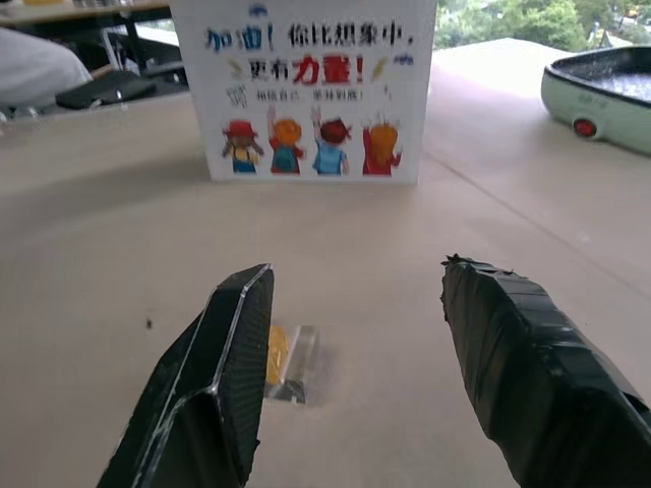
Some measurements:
pixel (343,90) distance from lens (centimeters): 26
pixel (267,25) camera range (centimeters): 25
pixel (291,52) depth from viewpoint (centimeters): 25
true distance pixel (346,114) to pixel (267,25) (centimeters): 7
pixel (361,55) range from camera (centimeters): 25
